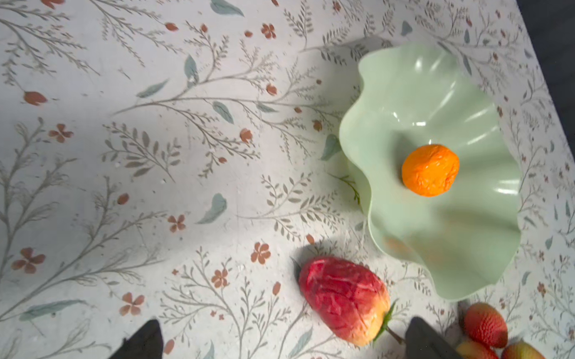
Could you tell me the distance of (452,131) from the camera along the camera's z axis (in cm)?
32.7

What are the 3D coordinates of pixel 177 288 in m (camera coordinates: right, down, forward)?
(-0.077, 0.070, 0.194)

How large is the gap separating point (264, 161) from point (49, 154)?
148mm

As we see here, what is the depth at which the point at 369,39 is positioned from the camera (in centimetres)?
34.3

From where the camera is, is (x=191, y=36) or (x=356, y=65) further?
(x=356, y=65)

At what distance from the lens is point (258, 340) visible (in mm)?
212

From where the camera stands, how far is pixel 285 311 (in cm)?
22.6

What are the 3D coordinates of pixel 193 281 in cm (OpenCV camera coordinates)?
(-6.7, 6.7, 20.0)

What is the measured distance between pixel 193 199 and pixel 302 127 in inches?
4.73

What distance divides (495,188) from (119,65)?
1.232 ft

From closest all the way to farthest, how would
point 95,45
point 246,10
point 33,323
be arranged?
point 33,323 < point 95,45 < point 246,10

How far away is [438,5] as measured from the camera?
0.436 metres

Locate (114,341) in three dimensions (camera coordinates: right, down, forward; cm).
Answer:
(-10.7, 9.3, 17.3)

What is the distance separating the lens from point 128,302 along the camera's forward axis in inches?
7.10

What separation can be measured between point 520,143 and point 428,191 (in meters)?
0.294

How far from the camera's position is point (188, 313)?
195mm

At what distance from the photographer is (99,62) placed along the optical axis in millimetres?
201

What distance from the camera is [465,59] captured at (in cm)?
43.8

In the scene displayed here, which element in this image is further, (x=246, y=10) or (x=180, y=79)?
(x=246, y=10)

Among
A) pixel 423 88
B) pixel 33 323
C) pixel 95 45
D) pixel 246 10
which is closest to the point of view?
pixel 33 323

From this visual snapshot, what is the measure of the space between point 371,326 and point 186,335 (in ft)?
0.424

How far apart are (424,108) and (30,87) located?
355mm

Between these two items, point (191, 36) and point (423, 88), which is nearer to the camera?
point (191, 36)
